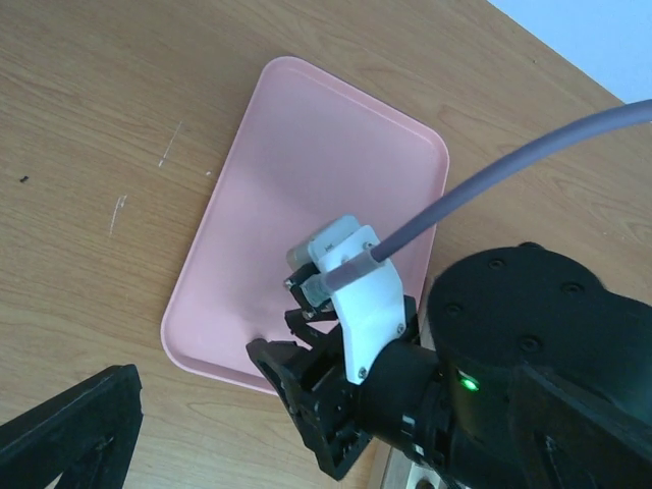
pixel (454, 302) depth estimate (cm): 14.0
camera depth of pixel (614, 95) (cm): 60.0
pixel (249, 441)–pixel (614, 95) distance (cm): 69.6
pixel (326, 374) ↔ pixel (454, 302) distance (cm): 9.9
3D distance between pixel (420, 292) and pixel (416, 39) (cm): 30.2
